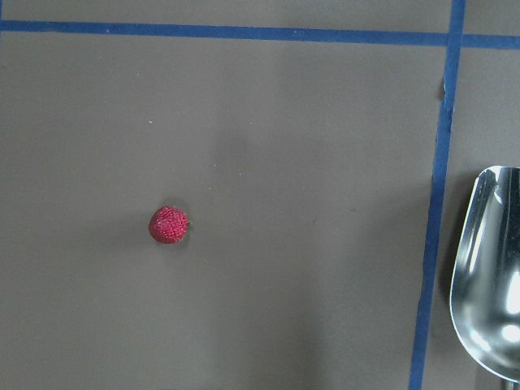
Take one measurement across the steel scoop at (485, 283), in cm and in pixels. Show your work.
True size: about 14.2 cm
Endpoints: (485, 170), (485, 367)
Size in pixels = 367 - 170 = 197 px
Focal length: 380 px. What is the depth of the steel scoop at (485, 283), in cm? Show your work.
Depth = focal length * true size / size in pixels = 380 * 14.2 / 197 = 27.4 cm
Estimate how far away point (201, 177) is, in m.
0.319
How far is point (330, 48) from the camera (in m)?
0.300
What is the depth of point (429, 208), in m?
0.293
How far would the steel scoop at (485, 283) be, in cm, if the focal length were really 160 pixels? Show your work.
Depth = focal length * true size / size in pixels = 160 * 14.2 / 197 = 11.5 cm
